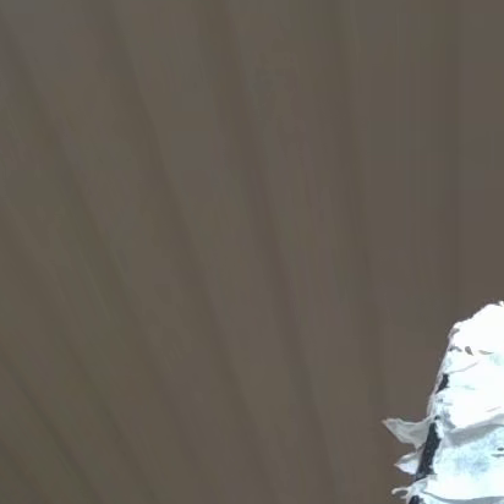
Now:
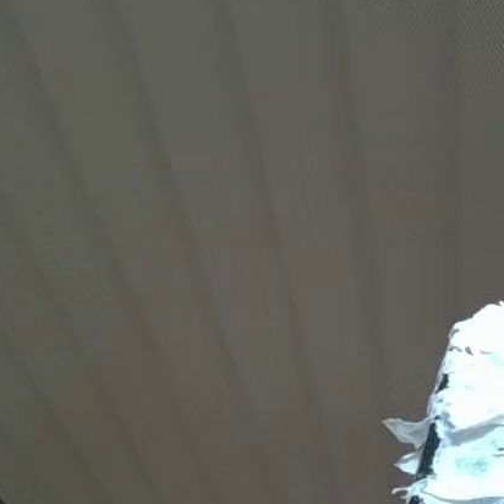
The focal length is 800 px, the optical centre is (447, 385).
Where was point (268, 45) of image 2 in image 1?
[339, 393]
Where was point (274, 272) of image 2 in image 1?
[331, 500]
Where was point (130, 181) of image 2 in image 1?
[233, 452]
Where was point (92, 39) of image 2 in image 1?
[219, 386]
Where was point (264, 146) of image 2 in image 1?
[331, 438]
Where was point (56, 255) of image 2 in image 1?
[172, 486]
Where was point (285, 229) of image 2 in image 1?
[342, 479]
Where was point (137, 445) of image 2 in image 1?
out of view
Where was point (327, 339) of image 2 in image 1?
out of view
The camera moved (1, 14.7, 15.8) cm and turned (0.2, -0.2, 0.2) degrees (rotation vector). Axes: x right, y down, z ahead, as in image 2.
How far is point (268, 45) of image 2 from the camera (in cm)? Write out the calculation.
Match in image 1: (339, 393)
Lens distortion: small
Without the rotation = (339, 393) rotated by (-0.2, 0.2, -0.2) degrees = (342, 396)
Disparity in y = 396 − 45 = 351 px
Pixels from centre = 396 − 385 = 11 px
Depth = (focal length × move down − pixels from centre × move ahead) ÷ disparity = (800 × 14.7 − 11 × 15.8) ÷ 351 = (11760 − 173.8) ÷ 351 = 11586.2 ÷ 351 = 33.0 cm
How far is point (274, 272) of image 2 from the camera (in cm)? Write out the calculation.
Match in image 1: (331, 500)
Lens distortion: small
Without the rotation = (331, 500) rotated by (-0.2, 0.2, -0.2) degrees = (334, 503)
Disparity in y = 503 − 272 = 231 px
Pixels from centre = 503 − 385 = 118 px
Depth = (focal length × move down − pixels from centre × move ahead) ÷ disparity = (800 × 14.7 − 118 × 15.8) ÷ 231 = (11760 − 1864.4) ÷ 231 = 9895.6 ÷ 231 = 42.8 cm
